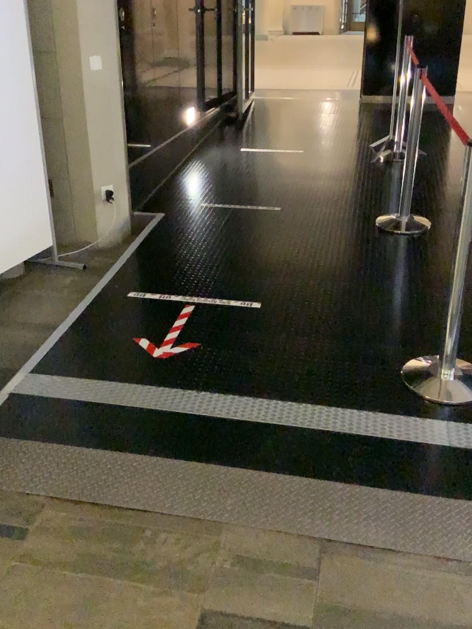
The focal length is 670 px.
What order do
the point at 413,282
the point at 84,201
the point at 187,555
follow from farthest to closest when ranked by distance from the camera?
1. the point at 84,201
2. the point at 413,282
3. the point at 187,555

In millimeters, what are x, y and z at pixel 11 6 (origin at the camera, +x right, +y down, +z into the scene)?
(-1207, -1657, 3494)

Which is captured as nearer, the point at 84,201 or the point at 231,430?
the point at 231,430

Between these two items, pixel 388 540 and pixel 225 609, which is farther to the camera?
pixel 388 540

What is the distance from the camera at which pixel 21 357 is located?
313cm

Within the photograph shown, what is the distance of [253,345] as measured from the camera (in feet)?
10.2

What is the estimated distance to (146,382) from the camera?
112 inches

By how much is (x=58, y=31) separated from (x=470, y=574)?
3.62 m

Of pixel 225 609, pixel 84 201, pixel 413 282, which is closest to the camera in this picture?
pixel 225 609

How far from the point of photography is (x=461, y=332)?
3.17 meters

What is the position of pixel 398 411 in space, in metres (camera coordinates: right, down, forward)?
(0.64, 0.38, 2.65)

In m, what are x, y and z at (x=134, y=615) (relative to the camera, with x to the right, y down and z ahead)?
(-0.28, 0.81, 1.85)

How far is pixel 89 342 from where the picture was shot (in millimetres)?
3181

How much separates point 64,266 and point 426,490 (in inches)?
106

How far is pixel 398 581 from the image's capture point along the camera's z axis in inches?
77.4

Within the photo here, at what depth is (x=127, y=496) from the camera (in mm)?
2277

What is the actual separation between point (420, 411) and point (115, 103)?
111 inches

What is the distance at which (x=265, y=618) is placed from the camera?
1850mm

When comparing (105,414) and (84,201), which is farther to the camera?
(84,201)

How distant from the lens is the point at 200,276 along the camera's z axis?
3.85m

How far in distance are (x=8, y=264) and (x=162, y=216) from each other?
126cm

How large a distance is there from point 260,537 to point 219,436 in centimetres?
52

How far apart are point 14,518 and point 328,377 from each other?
136 cm
